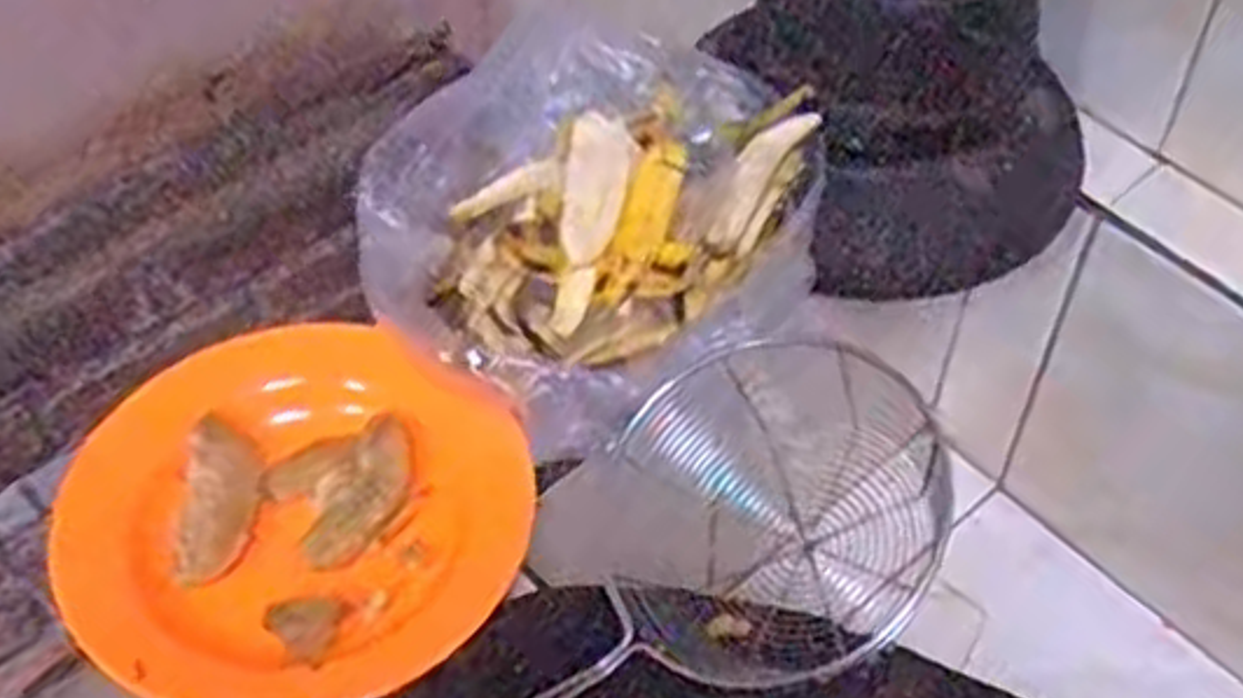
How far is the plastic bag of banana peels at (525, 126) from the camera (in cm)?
65.7
